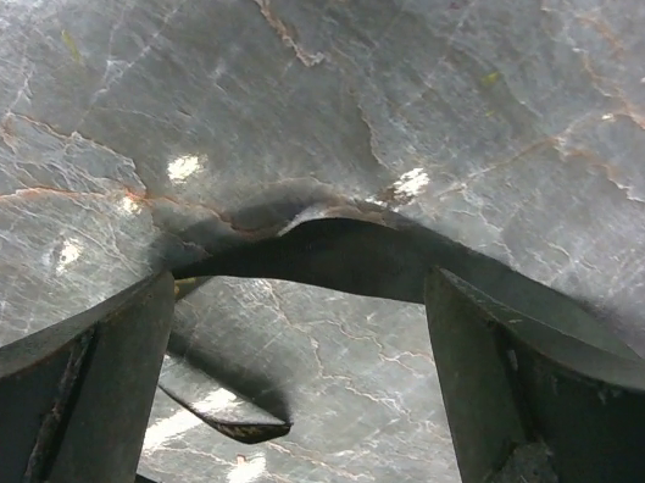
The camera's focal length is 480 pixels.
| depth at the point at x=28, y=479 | 2.8 in |
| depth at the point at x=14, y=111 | 4.8 in |
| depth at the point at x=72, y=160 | 5.2 in |
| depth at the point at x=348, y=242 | 6.7 in |
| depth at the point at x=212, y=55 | 4.8 in |
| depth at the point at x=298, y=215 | 6.3 in |
